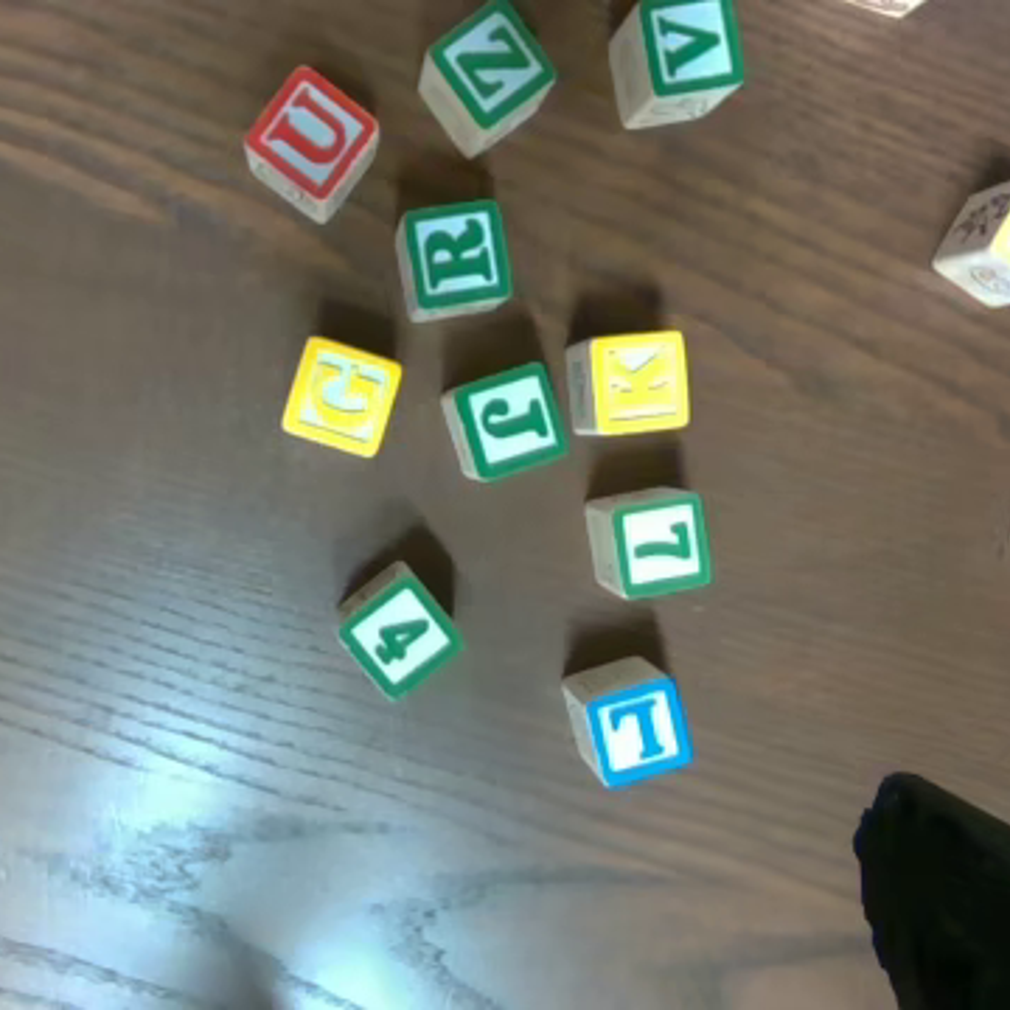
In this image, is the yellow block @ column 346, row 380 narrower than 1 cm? No.
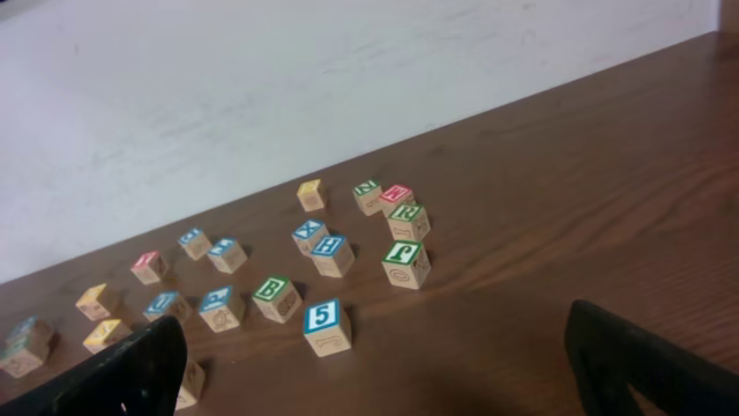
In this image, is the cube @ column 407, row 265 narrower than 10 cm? Yes.
